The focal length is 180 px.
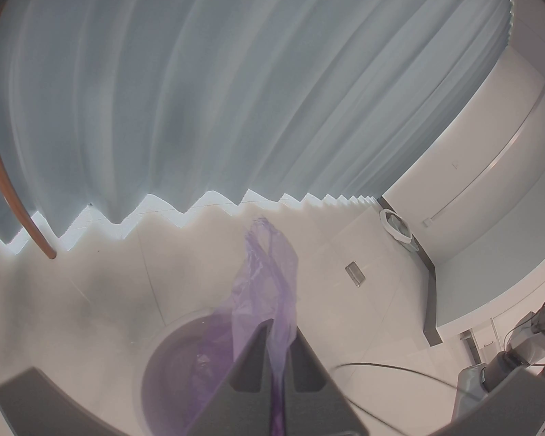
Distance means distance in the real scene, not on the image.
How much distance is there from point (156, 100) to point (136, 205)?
1.000 ft

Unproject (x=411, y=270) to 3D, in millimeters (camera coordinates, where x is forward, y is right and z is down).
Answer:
(1236, 1189, 427)

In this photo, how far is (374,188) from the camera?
4.904ft

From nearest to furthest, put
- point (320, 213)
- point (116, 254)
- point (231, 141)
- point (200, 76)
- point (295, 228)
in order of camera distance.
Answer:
point (200, 76) → point (116, 254) → point (231, 141) → point (295, 228) → point (320, 213)

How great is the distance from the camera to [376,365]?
19.93 inches

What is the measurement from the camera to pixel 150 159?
0.413 metres

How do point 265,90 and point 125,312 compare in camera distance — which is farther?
point 265,90

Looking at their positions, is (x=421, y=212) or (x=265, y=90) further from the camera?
(x=421, y=212)

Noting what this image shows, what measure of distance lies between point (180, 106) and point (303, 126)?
404 mm

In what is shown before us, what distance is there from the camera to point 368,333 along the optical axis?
605 mm

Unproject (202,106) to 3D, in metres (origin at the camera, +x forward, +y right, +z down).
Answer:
(0.331, -0.149, -0.241)

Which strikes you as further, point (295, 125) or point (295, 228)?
point (295, 228)

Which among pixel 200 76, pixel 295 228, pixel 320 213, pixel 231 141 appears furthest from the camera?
pixel 320 213

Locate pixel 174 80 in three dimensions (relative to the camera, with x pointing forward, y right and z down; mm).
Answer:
(295, -206, -298)

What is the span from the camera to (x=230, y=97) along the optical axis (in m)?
0.398

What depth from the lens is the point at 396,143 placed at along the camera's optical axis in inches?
37.85

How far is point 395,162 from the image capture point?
4.027 feet

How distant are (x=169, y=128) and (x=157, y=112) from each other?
4.9 cm

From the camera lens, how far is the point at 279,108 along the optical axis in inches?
18.09

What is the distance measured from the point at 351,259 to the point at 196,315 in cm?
88.0

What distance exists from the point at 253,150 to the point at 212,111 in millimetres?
226

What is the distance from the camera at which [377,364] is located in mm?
512

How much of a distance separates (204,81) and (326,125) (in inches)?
18.08
